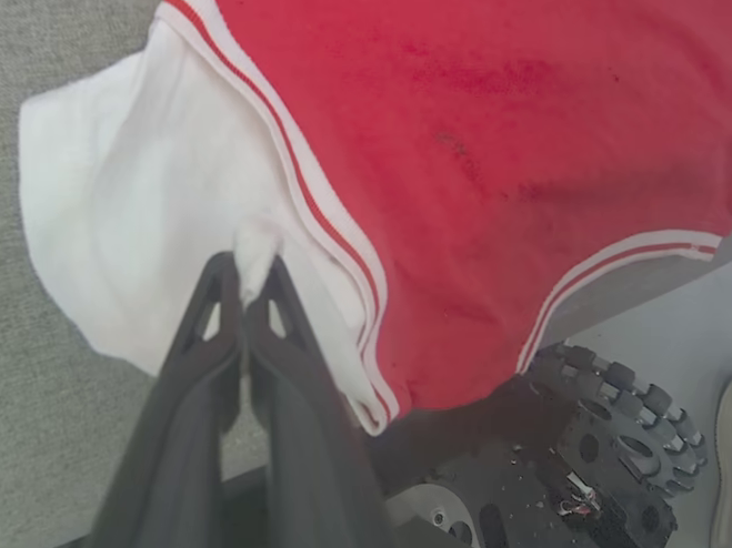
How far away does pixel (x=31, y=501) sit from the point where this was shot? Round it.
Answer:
Close to 15 cm.
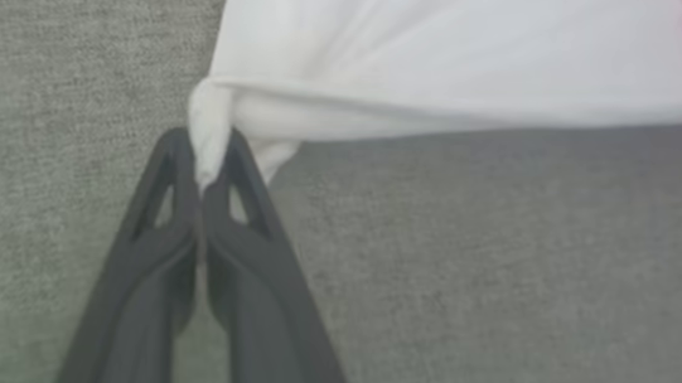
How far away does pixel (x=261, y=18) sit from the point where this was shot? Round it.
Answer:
Close to 14 cm.
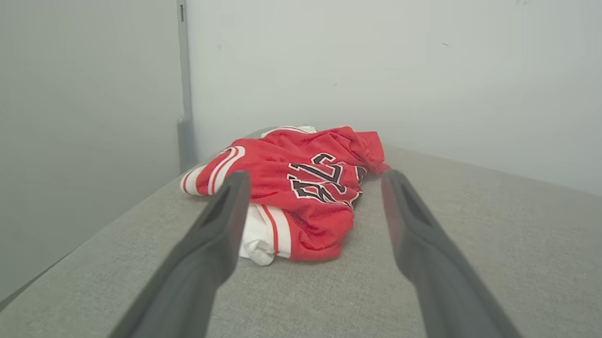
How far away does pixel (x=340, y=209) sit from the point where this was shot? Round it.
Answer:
Close to 31 cm.
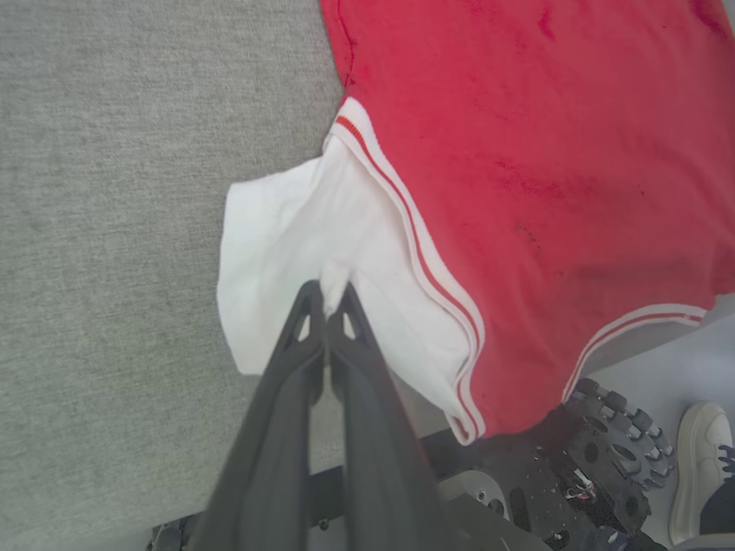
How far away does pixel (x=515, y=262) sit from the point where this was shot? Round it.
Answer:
Close to 19 cm.
